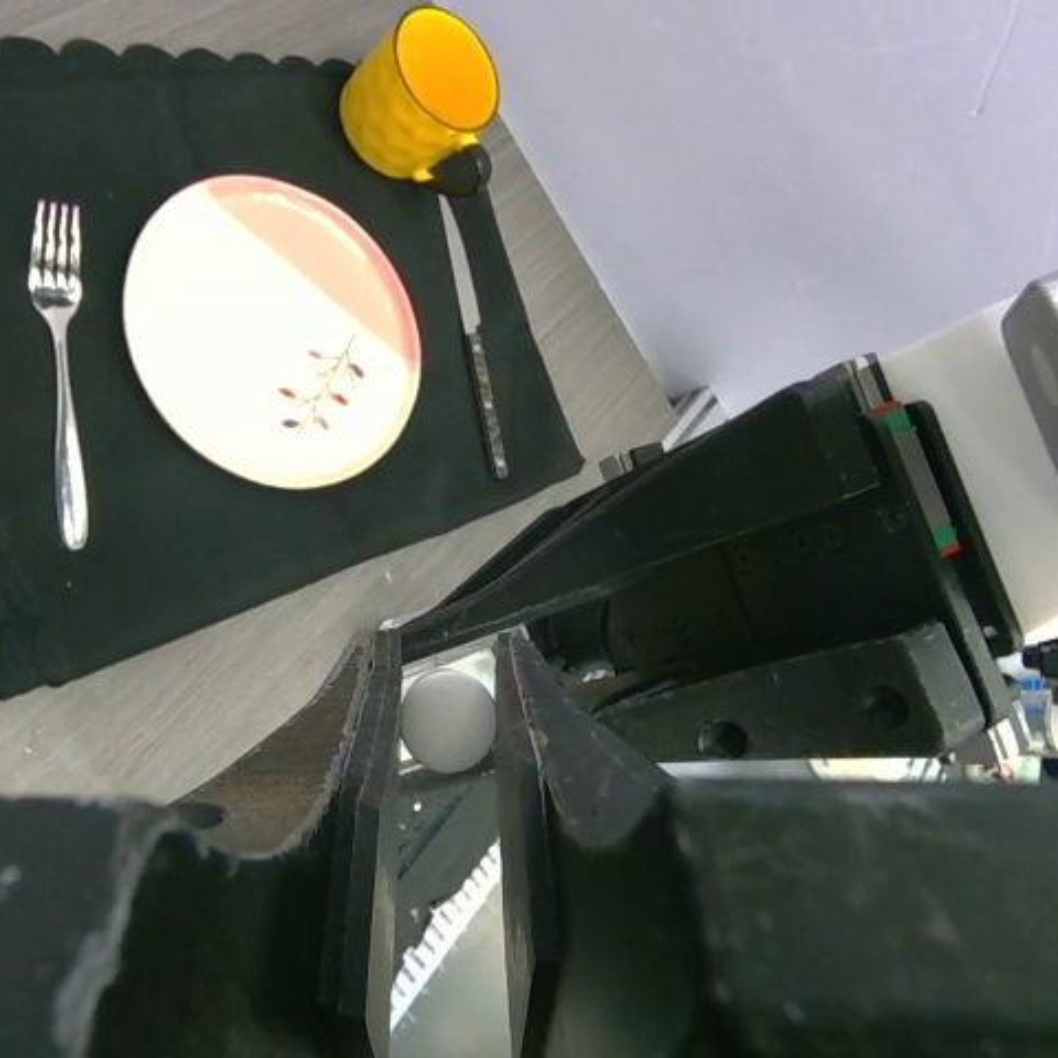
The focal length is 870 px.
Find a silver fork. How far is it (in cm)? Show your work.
Position in the image: (56, 254)
Edges: (53, 203), (62, 540)
Span in pixels = √((62 − 53)² + (540 − 203)²) = 337 px
Real span ≈ 19.7 cm
Depth = focal length × real span ÷ span in pixels = 870 × 19.7 ÷ 337 = 50.9 cm
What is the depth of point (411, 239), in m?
0.653
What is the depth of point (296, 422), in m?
0.573
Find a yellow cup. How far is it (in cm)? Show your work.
Position in the image: (417, 100)
Edges: (370, 53), (475, 144)
Span in pixels = √((475 − 370)² + (144 − 53)²) = 139 px
Real span ≈ 9.2 cm
Depth = focal length × real span ÷ span in pixels = 870 × 9.2 ÷ 139 = 57.6 cm
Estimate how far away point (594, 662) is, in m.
0.236
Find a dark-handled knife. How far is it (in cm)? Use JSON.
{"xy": [468, 298], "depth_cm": 68.0}
